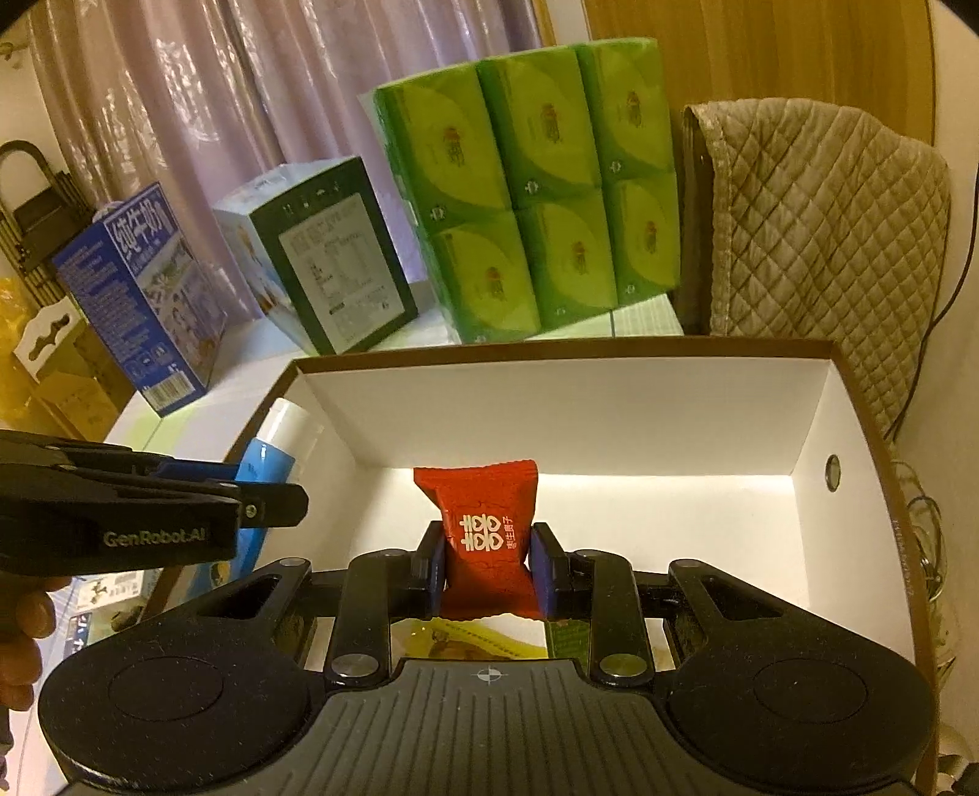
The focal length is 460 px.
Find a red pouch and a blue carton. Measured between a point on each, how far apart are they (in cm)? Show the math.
Red pouch: pixel (487, 504), depth ≈ 11.5 cm
Blue carton: pixel (141, 288), depth ≈ 41.2 cm
Offset in the image plane ≈ 45.0 cm
Depth offset = 41.2 - 11.5 = 29.7 cm
Total distance = √(offset in the image plane² + depth offset²) = √(45.0² + 29.7²) = 53.9 cm
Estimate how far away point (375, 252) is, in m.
0.44
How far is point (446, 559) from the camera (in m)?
0.11
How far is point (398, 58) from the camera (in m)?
0.94
